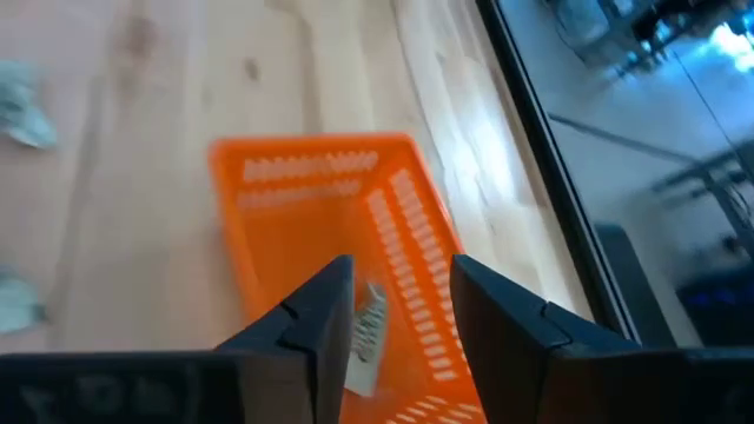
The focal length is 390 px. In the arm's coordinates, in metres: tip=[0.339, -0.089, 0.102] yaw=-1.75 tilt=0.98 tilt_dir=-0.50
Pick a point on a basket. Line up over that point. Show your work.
Basket: pixel (328, 196)
Going straight down, the gripper lands at: (299, 348)
Error right in the picture ~ 0.004 m
Error up in the picture ~ 0.085 m
Picture right, in the arm's axes = (cos(yaw), sin(yaw)) = (cos(-1.75), sin(-1.75)) = (-0.178, -0.984)
Picture up, in the arm's axes = (-sin(yaw), cos(yaw)) = (0.984, -0.178)
Move = error right * picture right + error up * picture up = 0.004 * (-0.178, -0.984) + 0.085 * (0.984, -0.178) = (0.083, -0.019) m
New position = tip + move = (0.339, -0.089) + (0.083, -0.019) = (0.422, -0.108) m
Distance to move = sqrt(0.083**2 + (-0.019)**2) = 0.085 m
Lined up before the move (within 0.02 m)? 0.085 >= 0.02, so no
